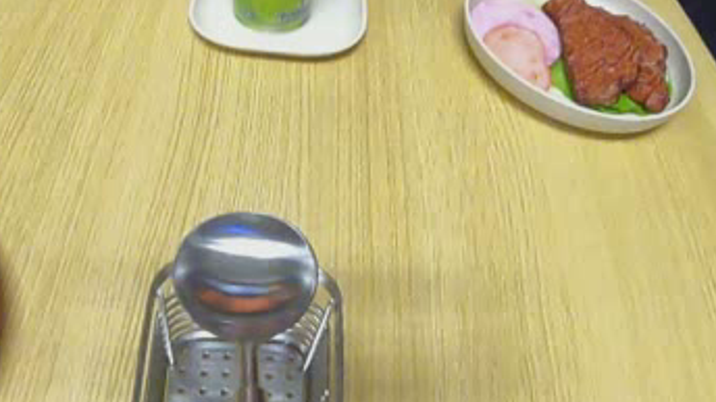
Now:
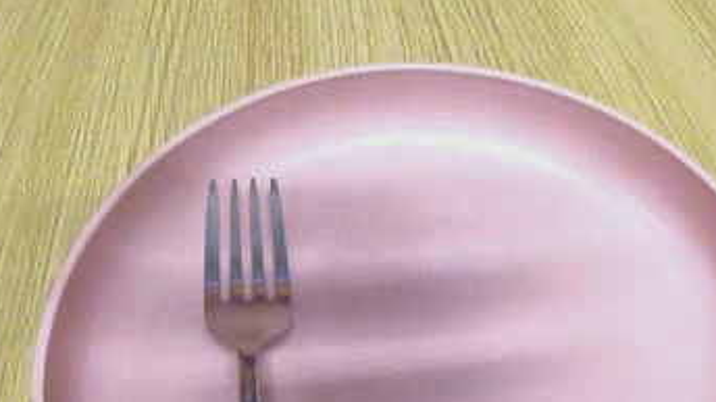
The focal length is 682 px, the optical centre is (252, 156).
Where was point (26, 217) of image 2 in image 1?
out of view
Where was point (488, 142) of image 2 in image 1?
out of view
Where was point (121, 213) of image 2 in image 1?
out of view
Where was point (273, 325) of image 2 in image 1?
out of view
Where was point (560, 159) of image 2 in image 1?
out of view
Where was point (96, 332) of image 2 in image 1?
out of view
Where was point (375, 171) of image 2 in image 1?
out of view
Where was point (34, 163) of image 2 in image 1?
out of view
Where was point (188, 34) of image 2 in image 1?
out of view
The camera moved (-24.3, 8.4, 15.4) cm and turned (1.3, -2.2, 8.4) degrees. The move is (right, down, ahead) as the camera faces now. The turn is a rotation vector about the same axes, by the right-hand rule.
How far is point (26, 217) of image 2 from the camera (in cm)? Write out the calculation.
Same point in image 1: out of view, so can't triangulate
Depth ≈ 21.9 cm
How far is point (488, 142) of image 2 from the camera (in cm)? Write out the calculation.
Same point in image 1: out of view, so can't triangulate
Depth ≈ 21.3 cm
